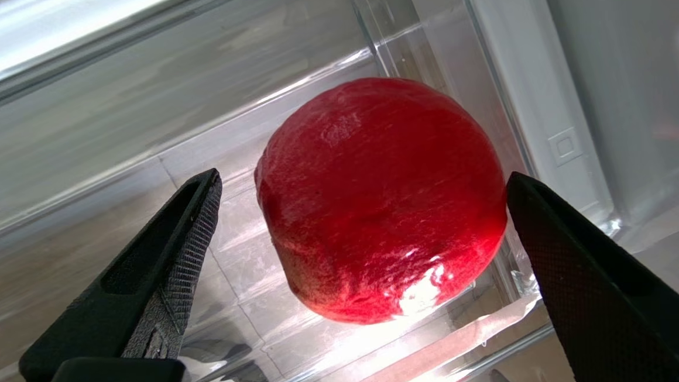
estimated depth of point (192, 82) (centimeters): 22.3
point (95, 116) distance from point (85, 14) (centimeters): 5.3
lens-to-point (258, 11) distance (centimeters): 22.1
depth of point (85, 14) (centimeters): 19.6
point (95, 116) camera depth (centimeters): 21.5
point (72, 120) distance from viewpoint (centimeters): 21.3
depth of point (79, 118) (centimeters): 21.3
distance camera to point (21, 58) (centimeters): 20.1
